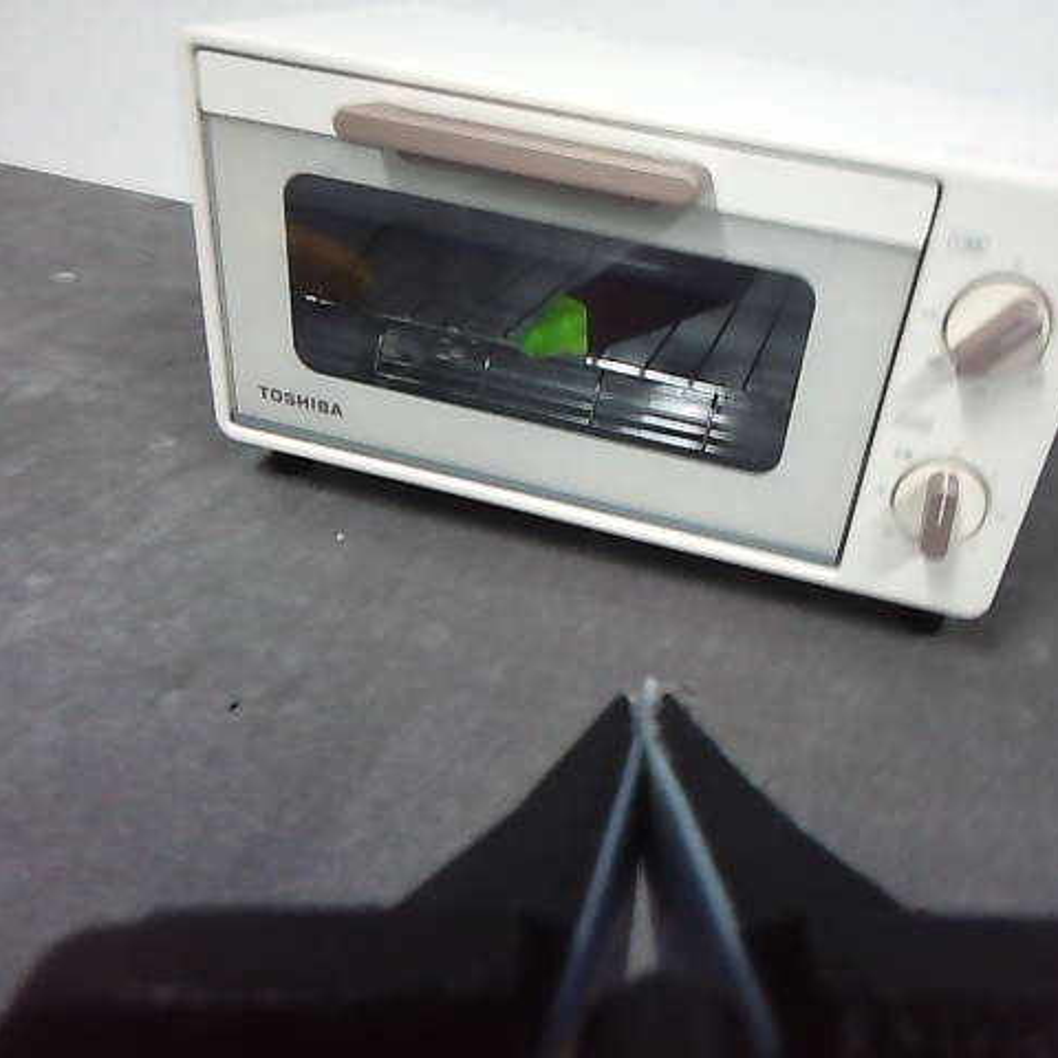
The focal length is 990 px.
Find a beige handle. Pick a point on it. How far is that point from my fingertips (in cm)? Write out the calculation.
Where the fingertips would meet: pixel (647, 717), depth: about 13.4 cm
Beige handle: pixel (622, 175), depth: about 33.5 cm
Ahead = object depth - fingertip depth = 33.5 - 13.4 = 20.1 cm
Right of the fingertips: about -0.8 cm
Down from the fingertips: about -14.4 cm
Total distance = sqrt(ahead^2 + right^2 + down^2) = sqrt(20.1^2 + (-0.8)^2 + (-14.4)^2) = 24.7 cm
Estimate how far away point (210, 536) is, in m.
0.441
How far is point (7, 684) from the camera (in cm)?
35.2
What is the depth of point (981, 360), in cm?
35.1
